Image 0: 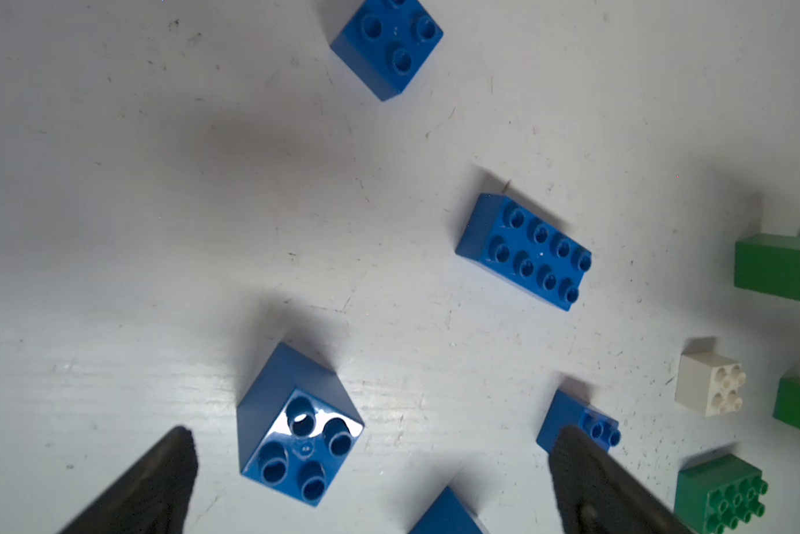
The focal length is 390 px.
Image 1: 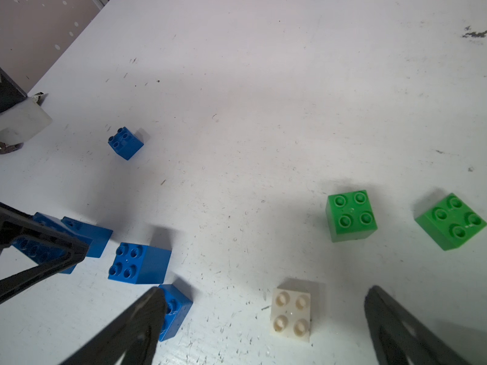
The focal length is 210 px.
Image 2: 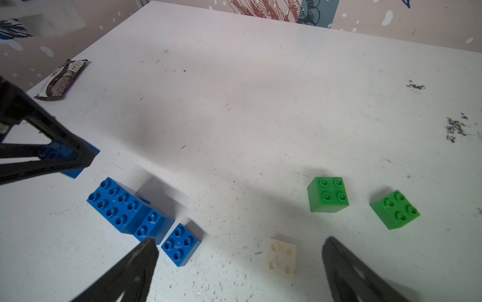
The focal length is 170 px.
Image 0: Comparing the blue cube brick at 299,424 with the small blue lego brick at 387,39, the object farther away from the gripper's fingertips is the small blue lego brick.
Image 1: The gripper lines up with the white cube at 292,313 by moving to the right.
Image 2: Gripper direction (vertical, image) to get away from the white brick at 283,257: up.
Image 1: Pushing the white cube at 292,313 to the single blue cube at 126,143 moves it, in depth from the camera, farther
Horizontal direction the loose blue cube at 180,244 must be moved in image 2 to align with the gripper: right.
